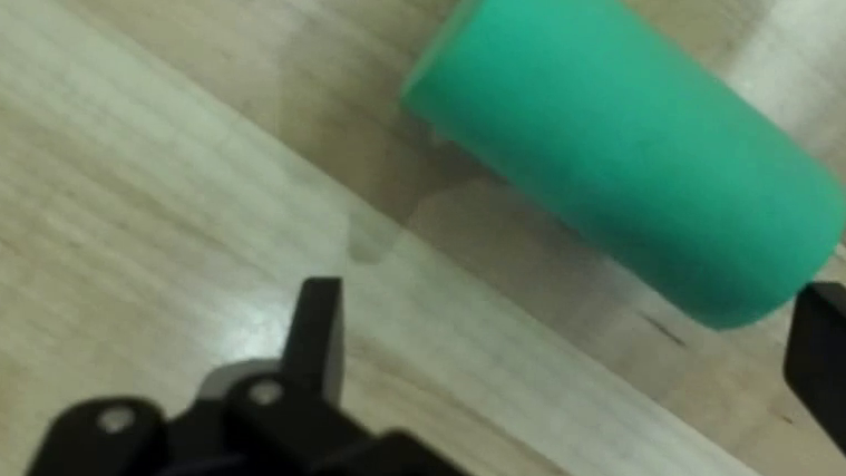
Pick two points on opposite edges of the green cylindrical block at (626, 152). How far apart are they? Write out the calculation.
Physical span ~ 3.6 cm
Opposite edges: (570, 226), (696, 62)
Span in pixels = sqrt((696 - 570)**2 + (226 - 62)**2) = 207 px
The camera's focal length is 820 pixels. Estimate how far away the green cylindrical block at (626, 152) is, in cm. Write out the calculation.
Depth = focal length * physical span / span in pixels = 820 * 3.6 / 207 = 14.3 cm
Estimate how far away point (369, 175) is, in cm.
17.6
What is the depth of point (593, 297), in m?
0.183
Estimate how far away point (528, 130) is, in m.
0.137
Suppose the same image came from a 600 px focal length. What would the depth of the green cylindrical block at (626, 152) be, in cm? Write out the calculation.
Depth = focal length * physical span / span in pixels = 600 * 3.6 / 207 = 10.4 cm
